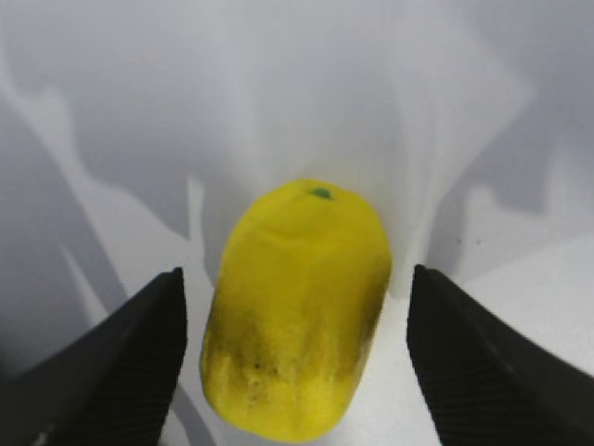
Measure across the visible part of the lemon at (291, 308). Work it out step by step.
Physical size ≈ 4.0 cm
Edge pixels: (218, 286), (373, 334)
Apparent size = √((373 - 218)² + (334 - 286)²) = 162 px
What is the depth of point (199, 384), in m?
0.17
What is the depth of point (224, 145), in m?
0.15
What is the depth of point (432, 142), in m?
0.13
